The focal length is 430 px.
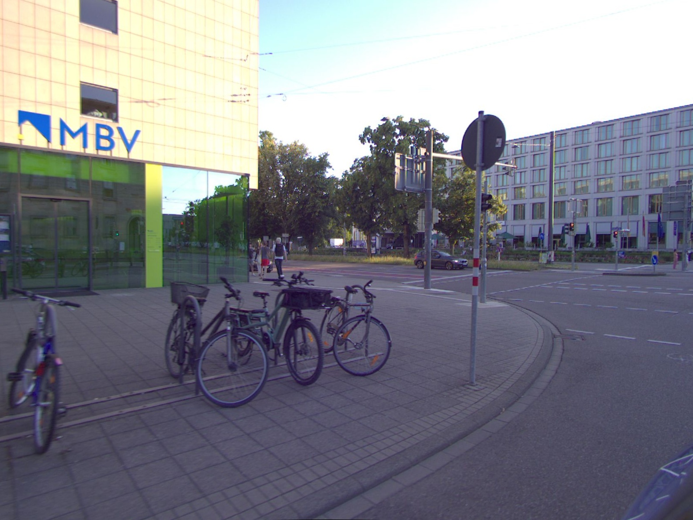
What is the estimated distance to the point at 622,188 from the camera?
7439cm

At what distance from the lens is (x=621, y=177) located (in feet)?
244

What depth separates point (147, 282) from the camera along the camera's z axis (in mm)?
13167

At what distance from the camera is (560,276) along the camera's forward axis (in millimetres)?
23211

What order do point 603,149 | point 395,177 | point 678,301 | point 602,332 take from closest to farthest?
point 602,332 → point 678,301 → point 395,177 → point 603,149

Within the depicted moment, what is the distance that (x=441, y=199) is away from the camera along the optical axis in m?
53.8

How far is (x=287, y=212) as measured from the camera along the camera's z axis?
3079 inches

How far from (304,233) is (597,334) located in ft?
192

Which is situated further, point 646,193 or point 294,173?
point 646,193

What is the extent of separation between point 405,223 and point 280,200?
942 inches

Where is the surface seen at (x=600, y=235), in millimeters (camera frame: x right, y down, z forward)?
(44296, -4241, 77210)

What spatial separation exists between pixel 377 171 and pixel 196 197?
34438mm

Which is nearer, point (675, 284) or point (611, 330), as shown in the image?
point (611, 330)

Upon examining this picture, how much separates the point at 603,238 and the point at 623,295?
71.6m

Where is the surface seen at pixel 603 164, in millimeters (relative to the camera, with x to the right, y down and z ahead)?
(44573, -16066, 76598)

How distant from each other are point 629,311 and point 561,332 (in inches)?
162

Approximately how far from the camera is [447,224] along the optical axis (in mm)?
45366

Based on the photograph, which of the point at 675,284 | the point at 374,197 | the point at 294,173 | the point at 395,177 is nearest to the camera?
the point at 395,177

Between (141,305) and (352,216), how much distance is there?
4741 centimetres

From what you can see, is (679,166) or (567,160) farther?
(567,160)

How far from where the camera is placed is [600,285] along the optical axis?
59.8 feet

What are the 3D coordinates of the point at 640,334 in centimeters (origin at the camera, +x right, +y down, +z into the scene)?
(531, 129, 803)

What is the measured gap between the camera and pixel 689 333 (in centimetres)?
807
